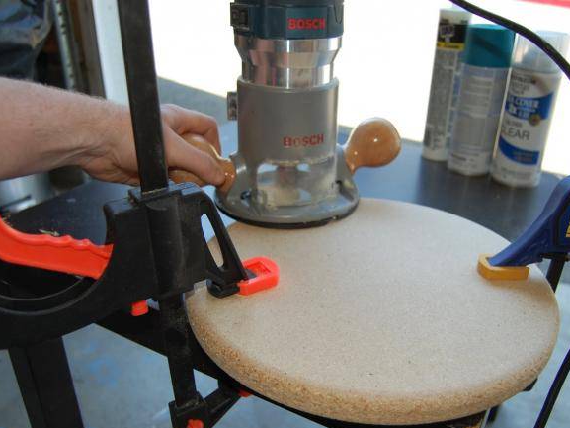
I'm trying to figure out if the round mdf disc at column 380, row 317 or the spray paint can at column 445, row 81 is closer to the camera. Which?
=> The round mdf disc
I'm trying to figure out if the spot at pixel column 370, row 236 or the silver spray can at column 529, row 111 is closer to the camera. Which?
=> The spot at pixel column 370, row 236
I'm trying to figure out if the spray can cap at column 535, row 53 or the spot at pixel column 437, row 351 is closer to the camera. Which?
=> The spot at pixel column 437, row 351
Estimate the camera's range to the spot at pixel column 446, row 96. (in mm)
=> 1126 mm
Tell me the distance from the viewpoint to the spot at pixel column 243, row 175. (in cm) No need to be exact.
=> 90 cm
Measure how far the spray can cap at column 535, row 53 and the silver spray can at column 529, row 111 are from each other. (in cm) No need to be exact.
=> 7 cm
